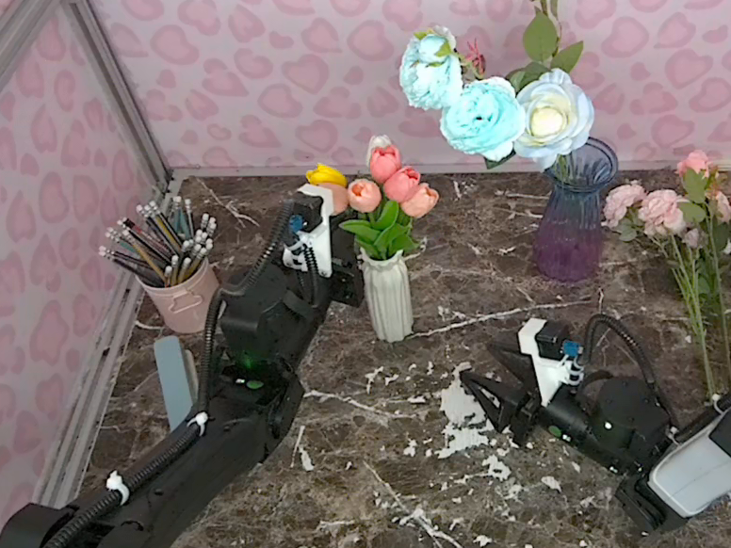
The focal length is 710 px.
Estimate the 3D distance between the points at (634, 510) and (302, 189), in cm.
47.3
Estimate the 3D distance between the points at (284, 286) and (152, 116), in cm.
70.3
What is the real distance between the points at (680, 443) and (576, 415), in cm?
12.2
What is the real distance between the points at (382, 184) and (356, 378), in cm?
33.9
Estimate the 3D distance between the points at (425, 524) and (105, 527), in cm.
47.4
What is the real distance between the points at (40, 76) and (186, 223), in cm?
27.1
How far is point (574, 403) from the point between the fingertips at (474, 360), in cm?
13.0
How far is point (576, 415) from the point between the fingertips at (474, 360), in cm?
13.8
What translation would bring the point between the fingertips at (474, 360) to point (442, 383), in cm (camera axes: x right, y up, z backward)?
-4.2, -5.8, -13.6
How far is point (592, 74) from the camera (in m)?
1.133
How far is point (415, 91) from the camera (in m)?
0.652
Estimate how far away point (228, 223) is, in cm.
116.8
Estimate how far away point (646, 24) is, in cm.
106.7
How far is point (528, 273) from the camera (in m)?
1.095
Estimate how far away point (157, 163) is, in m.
1.241
